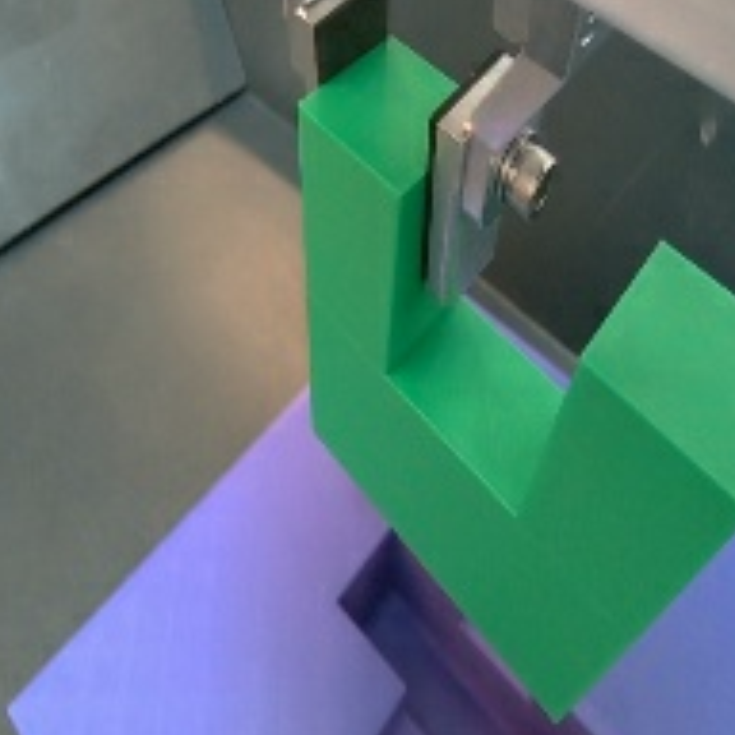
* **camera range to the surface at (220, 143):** 18 in
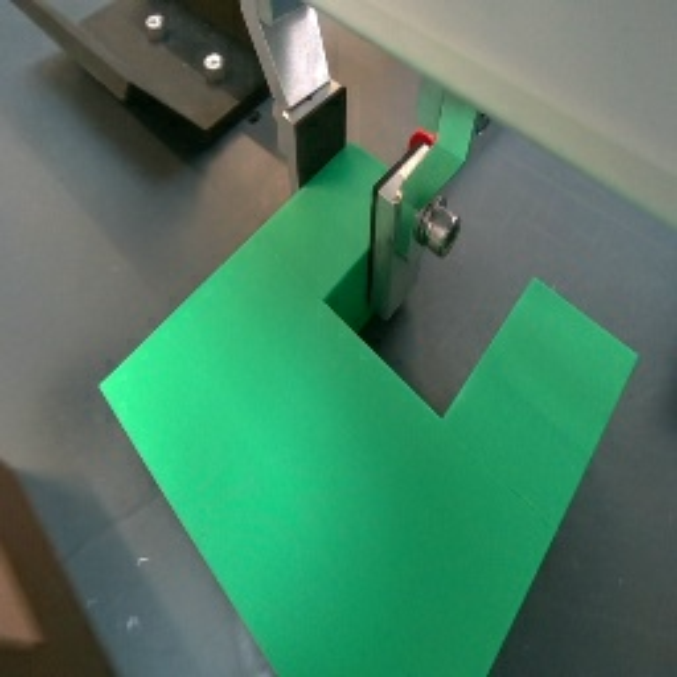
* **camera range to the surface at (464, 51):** 3 in
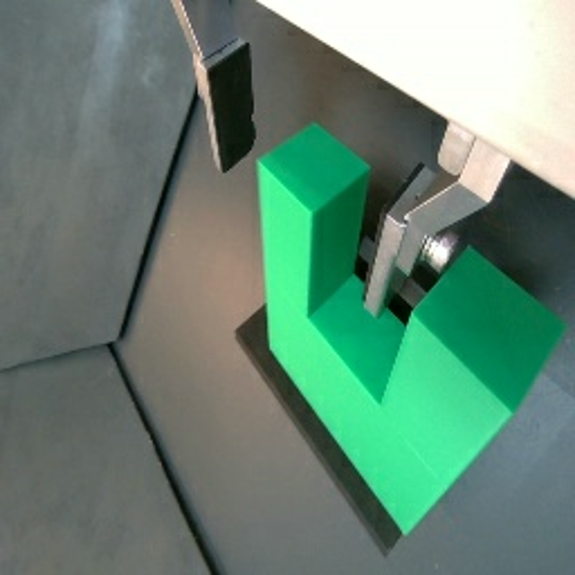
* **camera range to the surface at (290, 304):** 6 in
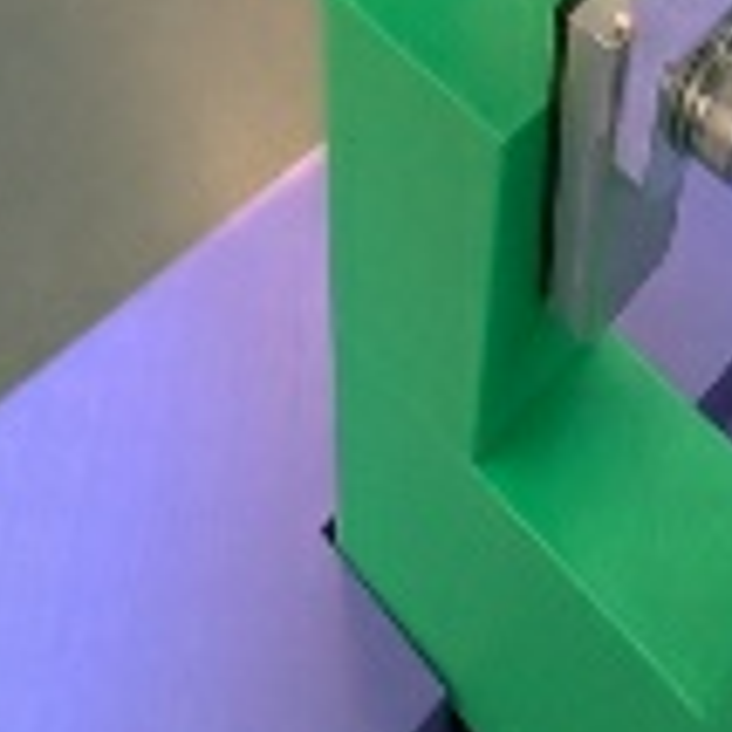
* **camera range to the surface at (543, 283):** 6 in
